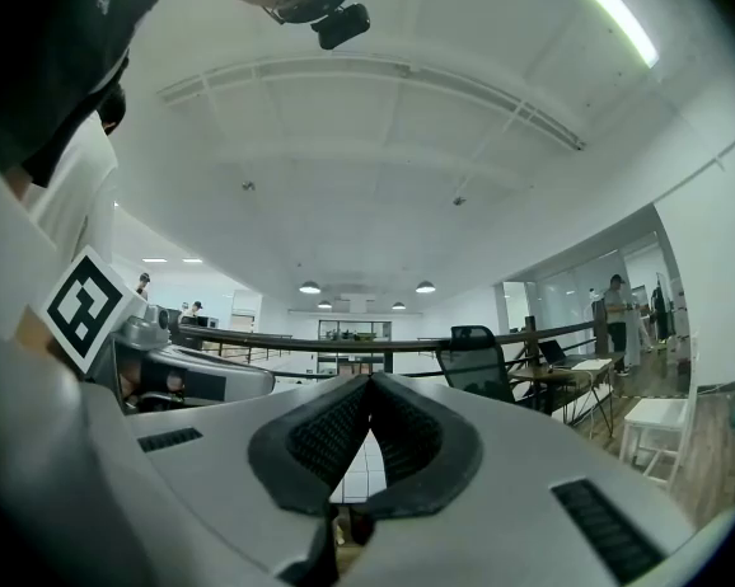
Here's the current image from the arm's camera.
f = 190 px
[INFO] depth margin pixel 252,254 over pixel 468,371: 2.93 m
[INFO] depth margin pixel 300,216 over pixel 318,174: 0.95 m
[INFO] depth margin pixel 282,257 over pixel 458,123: 3.33 m
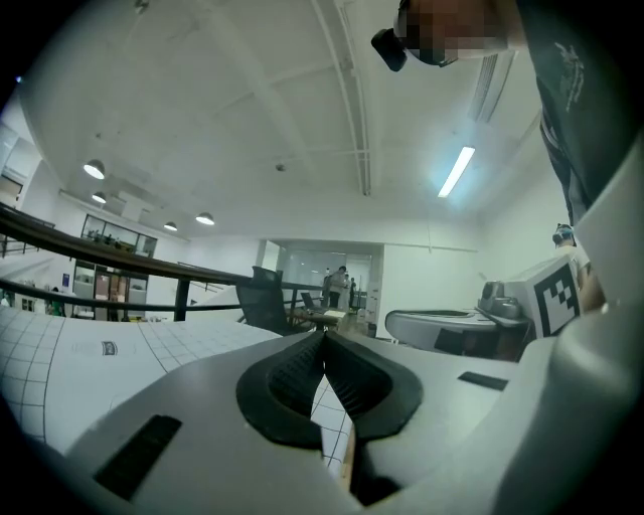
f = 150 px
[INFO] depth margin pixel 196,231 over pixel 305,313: 3.23 m
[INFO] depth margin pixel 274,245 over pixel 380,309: 2.13 m
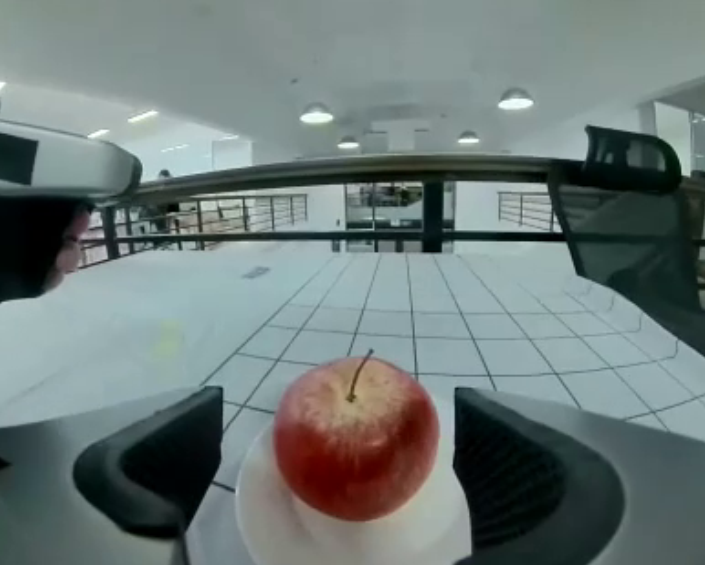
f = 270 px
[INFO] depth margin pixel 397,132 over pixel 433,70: 1.63 m
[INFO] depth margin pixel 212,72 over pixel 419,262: 2.29 m
